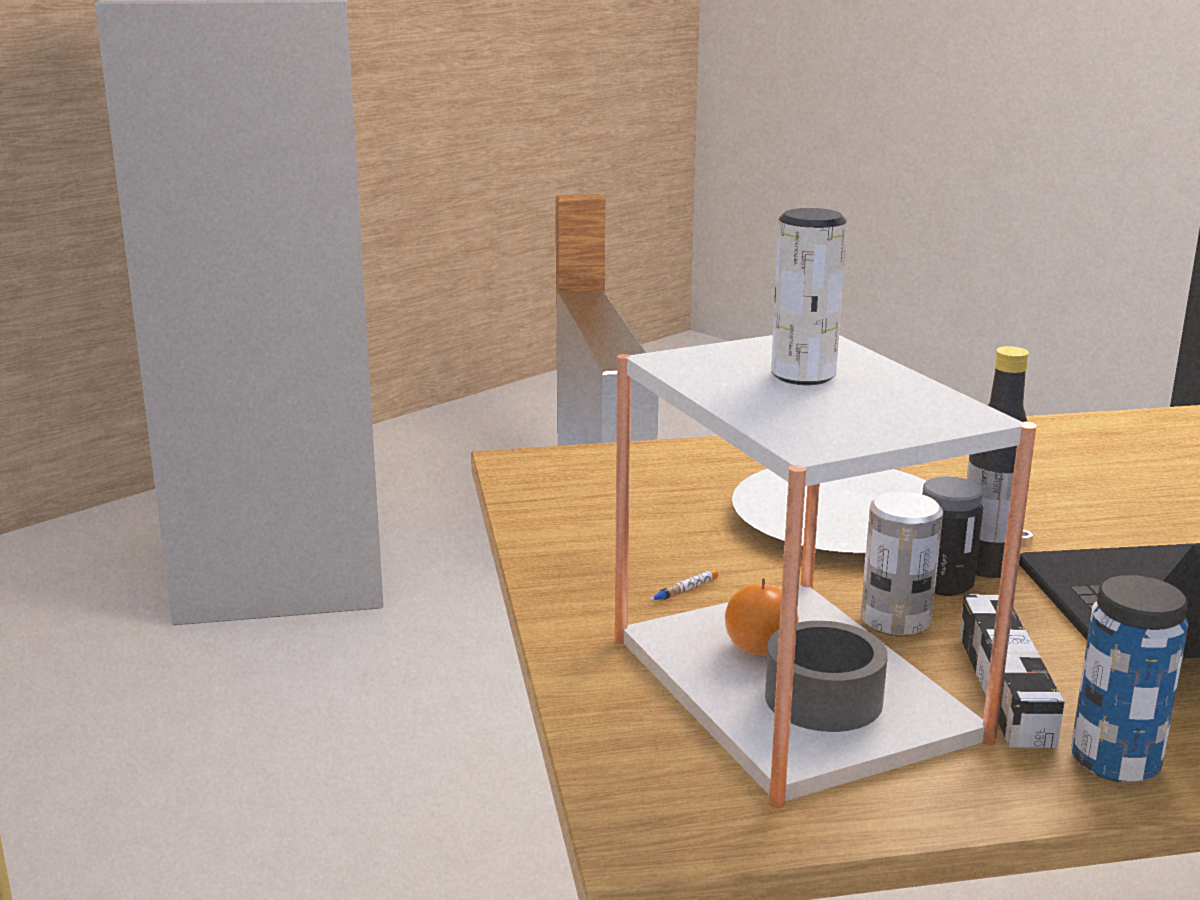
Estimate the distance between the camera and the box near (1023,676). Round it.
approx. 4 ft
I'd like to know which is nearer the camera: pixel (242,239) or the jar near (956,532).
the jar near (956,532)
I'd like the distance from the camera to pixel (980,795). Round it.
approx. 4 ft
Guess how far pixel (1048,622) is from the lens. Round it.
approx. 4 ft
What's the depth to pixel (1014,13)? Round it.
approx. 12 ft
What distance separates pixel (861,113) from the camera? Round it.
approx. 13 ft
How far from the camera would you say pixel (1025,462) is? Round it.
approx. 3 ft
